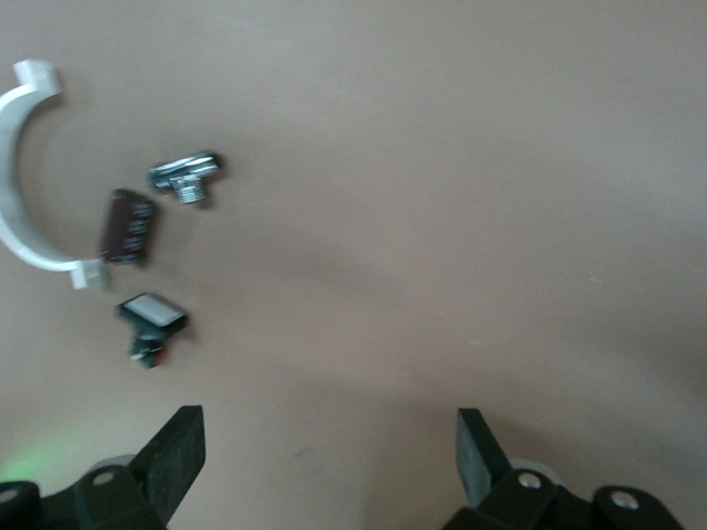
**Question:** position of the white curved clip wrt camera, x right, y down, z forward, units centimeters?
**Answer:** (-33.4, -8.3, 40.5)

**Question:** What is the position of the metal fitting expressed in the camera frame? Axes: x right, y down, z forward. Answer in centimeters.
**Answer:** (-13.7, -7.4, 34.3)

